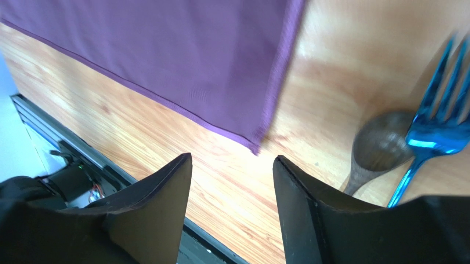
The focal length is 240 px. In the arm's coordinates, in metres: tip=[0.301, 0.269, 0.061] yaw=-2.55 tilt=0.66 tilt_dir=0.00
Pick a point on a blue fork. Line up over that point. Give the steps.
Blue fork: at (438, 136)
Spot straight below the gripper: (270, 121)
Error right in the picture ≈ 0.098 m
Error up in the picture ≈ 0.027 m (measured parallel to the ground, though from here the point appears below the landing spot)
Picture right, in the arm's axes = (cos(yaw), sin(yaw)) = (cos(-2.55), sin(-2.55)) = (-0.830, -0.558)
Picture up, in the arm's axes = (-sin(yaw), cos(yaw)) = (0.558, -0.830)
Move = error right × picture right + error up × picture up = 0.098 × (-0.830, -0.558) + 0.027 × (0.558, -0.830) = (-0.066, -0.077) m
Target = tip + move = (0.301, 0.269) + (-0.066, -0.077) = (0.235, 0.192) m
Distance to move = √((-0.066)² + (-0.077)²) = 0.101 m
Lined up before the move (within 0.02 m)? 0.101 ≥ 0.02, so no
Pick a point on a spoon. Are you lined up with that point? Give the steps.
Spoon: at (382, 152)
Spot straight below the gripper: (270, 121)
Error right in the picture ≈ 0.079 m
Error up in the picture ≈ 0.007 m (measured parallel to the ground, though from here the point appears below the landing spot)
Picture right, in the arm's axes = (cos(yaw), sin(yaw)) = (cos(-2.55), sin(-2.55)) = (-0.830, -0.558)
Picture up, in the arm's axes = (-sin(yaw), cos(yaw)) = (0.558, -0.830)
Move = error right × picture right + error up × picture up = 0.079 × (-0.830, -0.558) + 0.007 × (0.558, -0.830) = (-0.062, -0.050) m
Target = tip + move = (0.301, 0.269) + (-0.062, -0.050) = (0.239, 0.219) m
Distance to move = √((-0.062)² + (-0.050)²) = 0.080 m
Lined up (within 0.02 m)? 0.080 ≥ 0.02, so no
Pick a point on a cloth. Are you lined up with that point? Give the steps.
Cloth: at (196, 52)
Spot straight below the gripper: (270, 121)
Error right in the picture ≈ -0.072 m
Error up in the picture ≈ 0.046 m
Picture right, in the arm's axes = (cos(yaw), sin(yaw)) = (cos(-2.55), sin(-2.55)) = (-0.830, -0.558)
Picture up, in the arm's axes = (-sin(yaw), cos(yaw)) = (0.558, -0.830)
Move = error right × picture right + error up × picture up = -0.072 × (-0.830, -0.558) + 0.046 × (0.558, -0.830) = (0.085, 0.002) m
Target = tip + move = (0.301, 0.269) + (0.085, 0.002) = (0.386, 0.271) m
Distance to move = √(0.085² + 0.002²) = 0.085 m
Lined up (within 0.02 m)? 0.085 ≥ 0.02, so no
